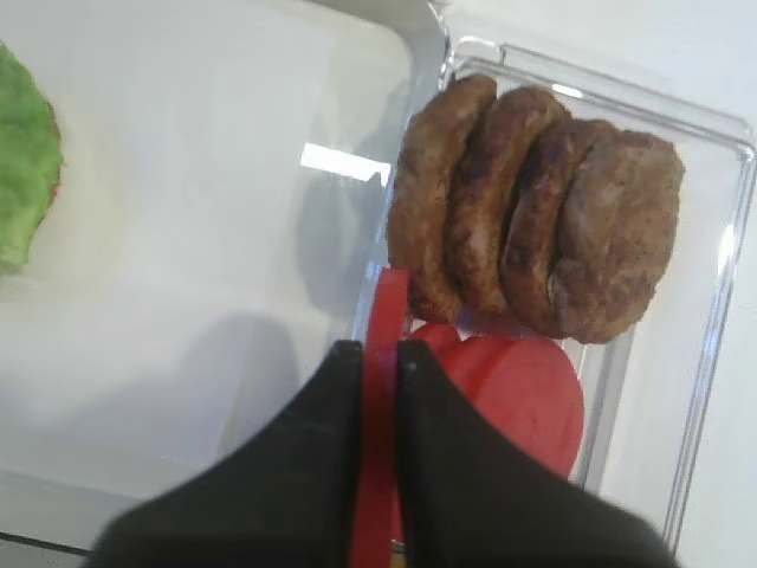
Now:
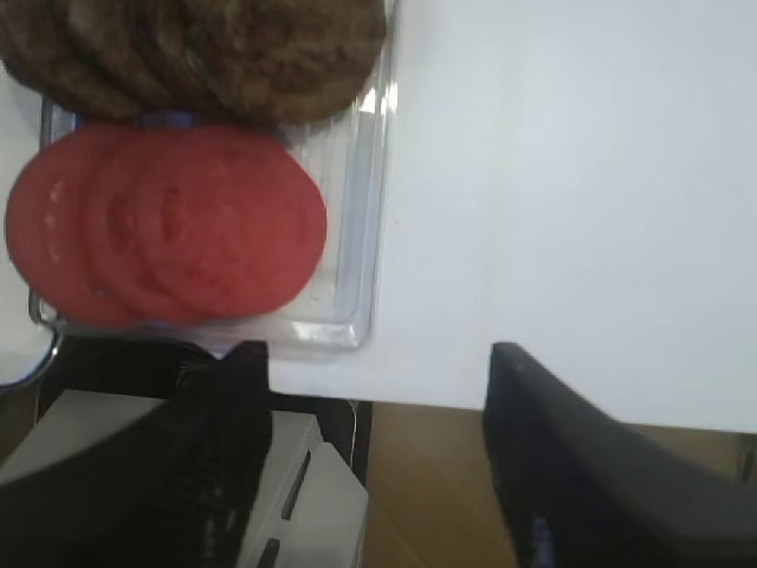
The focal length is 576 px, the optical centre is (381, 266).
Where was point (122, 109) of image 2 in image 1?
[454, 312]
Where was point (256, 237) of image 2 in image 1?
[539, 447]
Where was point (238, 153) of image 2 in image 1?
[543, 364]
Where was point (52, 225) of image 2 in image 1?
hidden
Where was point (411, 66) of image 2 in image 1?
[669, 283]
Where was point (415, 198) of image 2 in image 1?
[658, 409]
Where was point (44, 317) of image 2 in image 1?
hidden
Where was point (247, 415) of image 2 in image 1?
on the gripper
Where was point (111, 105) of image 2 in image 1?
[450, 310]
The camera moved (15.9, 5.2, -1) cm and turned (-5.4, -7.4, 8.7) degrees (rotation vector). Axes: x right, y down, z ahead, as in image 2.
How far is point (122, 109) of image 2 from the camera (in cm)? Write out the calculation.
In image 1: (454, 312)
Lens distortion: small
With the camera's turn undone = (454, 312) rotated by (5.4, 7.4, -8.7) degrees = (533, 241)
Shift in x = 533 - 122 = 411 px
Pixels from centre = 533 - 381 = 152 px
Depth = (focal length * move right - pixels from centre * move ahead) / shift = (576 * 15.9 - 152 * (-1)) / 411 = (9158.4 - (-152)) / 411 = 9310.4 / 411 = 22.7 cm
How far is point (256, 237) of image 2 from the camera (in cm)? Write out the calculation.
In image 1: (539, 447)
Lens distortion: small
With the camera's turn undone = (539, 447) rotated by (5.4, 7.4, -8.7) degrees = (640, 364)
Shift in x = 640 - 256 = 384 px
Pixels from centre = 640 - 381 = 259 px
Depth = (focal length * move right - pixels from centre * move ahead) / shift = (576 * 15.9 - 259 * (-1)) / 384 = (9158.4 - (-259)) / 384 = 9417.4 / 384 = 24.5 cm
